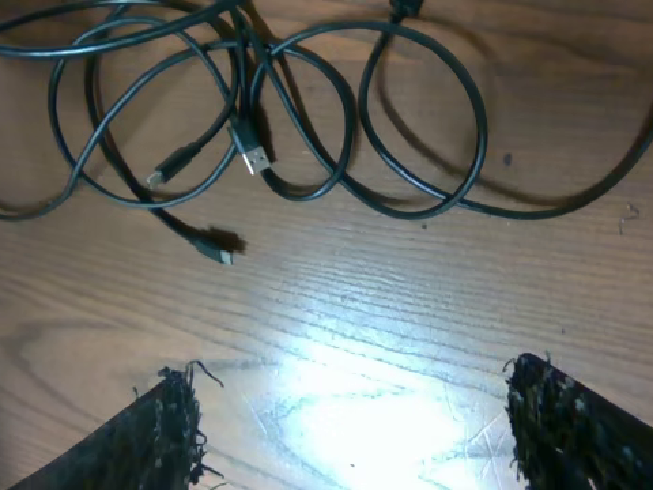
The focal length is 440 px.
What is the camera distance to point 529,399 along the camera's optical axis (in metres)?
0.088

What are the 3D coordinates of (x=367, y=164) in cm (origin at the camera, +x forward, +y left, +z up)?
(24.4, -2.3, 4.5)

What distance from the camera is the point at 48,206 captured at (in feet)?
0.974

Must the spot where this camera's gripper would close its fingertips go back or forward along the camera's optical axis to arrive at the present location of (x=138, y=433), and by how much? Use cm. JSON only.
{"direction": "back", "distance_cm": 1.9}

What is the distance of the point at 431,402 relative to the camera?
0.804 ft

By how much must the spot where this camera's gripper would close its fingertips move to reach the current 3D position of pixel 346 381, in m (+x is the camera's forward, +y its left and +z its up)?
(0.165, -0.009, -0.046)

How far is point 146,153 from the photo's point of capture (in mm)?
285

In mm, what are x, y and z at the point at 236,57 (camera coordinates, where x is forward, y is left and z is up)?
(258, 53, 109)

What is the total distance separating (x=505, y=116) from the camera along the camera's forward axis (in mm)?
220

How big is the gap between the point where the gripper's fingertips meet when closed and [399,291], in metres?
0.155

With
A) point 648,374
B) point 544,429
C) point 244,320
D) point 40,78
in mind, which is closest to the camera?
point 544,429

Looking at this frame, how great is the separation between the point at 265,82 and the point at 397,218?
0.363ft

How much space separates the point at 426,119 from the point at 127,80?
0.192 metres

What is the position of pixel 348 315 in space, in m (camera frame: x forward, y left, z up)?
(0.255, -0.013, -0.040)

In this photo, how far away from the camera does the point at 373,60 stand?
0.766 feet

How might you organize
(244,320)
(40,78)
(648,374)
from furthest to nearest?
(40,78), (244,320), (648,374)

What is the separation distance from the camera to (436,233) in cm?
23.6

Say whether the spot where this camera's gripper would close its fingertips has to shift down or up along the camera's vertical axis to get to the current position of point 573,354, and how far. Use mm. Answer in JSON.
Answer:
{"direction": "down", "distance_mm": 22}

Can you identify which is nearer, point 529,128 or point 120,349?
point 529,128

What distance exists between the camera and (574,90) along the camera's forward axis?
8.26 inches

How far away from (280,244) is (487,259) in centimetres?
11.7

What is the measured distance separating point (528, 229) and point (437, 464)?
141 millimetres

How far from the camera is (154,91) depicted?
28.0 centimetres

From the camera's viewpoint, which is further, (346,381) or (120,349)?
(120,349)

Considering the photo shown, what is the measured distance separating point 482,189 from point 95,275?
0.842 ft

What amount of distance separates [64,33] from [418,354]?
0.307m
